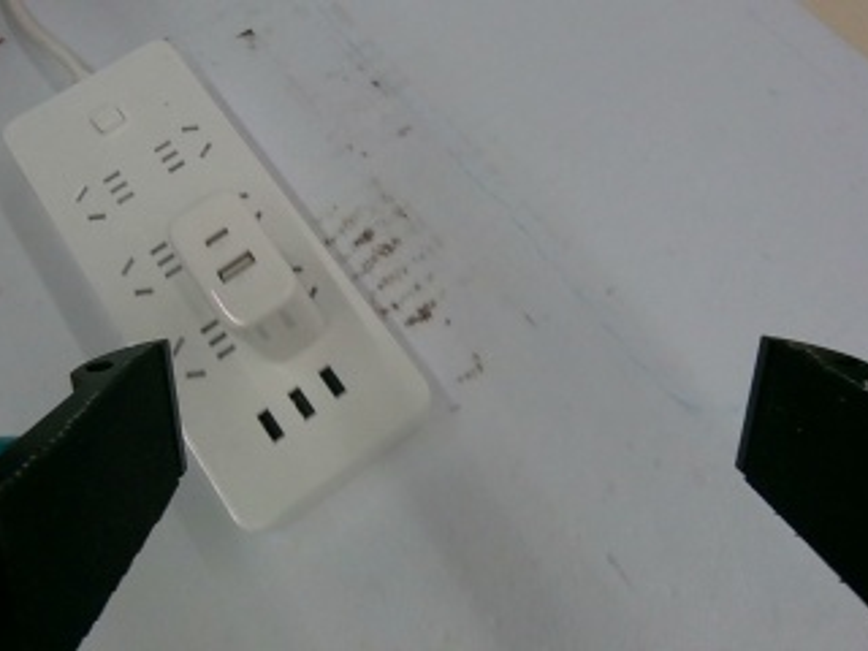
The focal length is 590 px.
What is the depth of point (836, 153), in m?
0.282
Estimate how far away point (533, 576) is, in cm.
22.8
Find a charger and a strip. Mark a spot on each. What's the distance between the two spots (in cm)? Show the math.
Charger: at (240, 278), depth ≈ 23.2 cm
Strip: at (147, 164), depth ≈ 25.5 cm
Difference in the image plane ≈ 6.9 cm
Depth difference = 25.5 - 23.2 = 2.3 cm
Total distance = √(difference in the image plane² + depth difference²) = √(6.9² + 2.3²) = 7.3 cm
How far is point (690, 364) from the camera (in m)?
0.252
